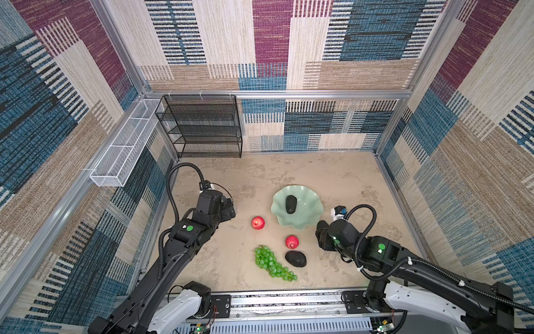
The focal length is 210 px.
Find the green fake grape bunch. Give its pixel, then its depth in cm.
(265, 259), 81.1 cm
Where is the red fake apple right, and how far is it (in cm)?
(292, 242), 84.4 cm
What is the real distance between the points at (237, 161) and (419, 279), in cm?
93.6
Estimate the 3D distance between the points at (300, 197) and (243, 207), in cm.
28.2
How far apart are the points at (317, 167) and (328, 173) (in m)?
0.074
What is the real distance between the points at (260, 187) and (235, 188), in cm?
13.1
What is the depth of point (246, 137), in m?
1.190
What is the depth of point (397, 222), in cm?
95.1
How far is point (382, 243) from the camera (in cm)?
53.7
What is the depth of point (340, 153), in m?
1.236
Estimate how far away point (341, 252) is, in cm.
63.3
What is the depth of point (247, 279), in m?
0.809
